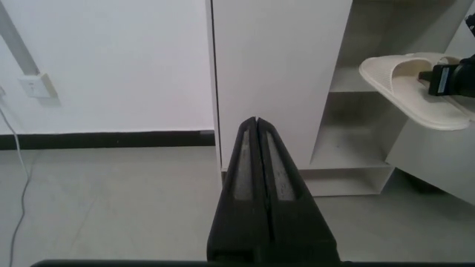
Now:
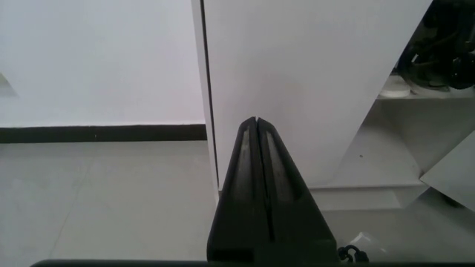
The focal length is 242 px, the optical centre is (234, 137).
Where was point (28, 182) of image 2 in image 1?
[62, 179]
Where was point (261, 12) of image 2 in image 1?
[249, 27]
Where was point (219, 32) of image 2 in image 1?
[225, 39]
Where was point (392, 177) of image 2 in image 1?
[361, 160]
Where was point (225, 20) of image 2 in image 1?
[229, 32]
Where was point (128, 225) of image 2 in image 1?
[146, 210]
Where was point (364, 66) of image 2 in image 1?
[316, 61]
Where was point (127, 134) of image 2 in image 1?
[145, 139]
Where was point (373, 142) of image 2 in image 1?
[345, 136]
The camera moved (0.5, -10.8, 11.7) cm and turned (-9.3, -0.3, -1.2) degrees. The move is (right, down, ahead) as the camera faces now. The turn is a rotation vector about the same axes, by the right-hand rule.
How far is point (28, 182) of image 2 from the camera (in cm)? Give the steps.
In image 1: (62, 179)
Lens distortion: small
Without the rotation = (62, 179) rotated by (9.3, 0.3, 1.2) degrees = (66, 136)
Parallax in y = 136 - 182 = -46 px
Pixels from centre = 136 - 137 = -1 px
Depth = (focal length * move down - pixels from centre * move ahead) / parallax = (242 * (-10.8) - (-1) * 11.7) / (-46) = (-2613.6 - (-11.7)) / (-46) = -2601.9 / (-46) = 56.6 cm
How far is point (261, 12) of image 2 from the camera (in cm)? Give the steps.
In image 1: (249, 27)
Lens distortion: small
Without the rotation = (249, 27) rotated by (9.3, 0.3, 1.2) degrees = (255, -24)
Parallax in y = -24 - 12 = -36 px
Pixels from centre = -24 - 137 = -161 px
Depth = (focal length * move down - pixels from centre * move ahead) / parallax = (242 * (-10.8) - (-161) * 11.7) / (-36) = (-2613.6 - (-1883.7)) / (-36) = -729.9 / (-36) = 20.3 cm
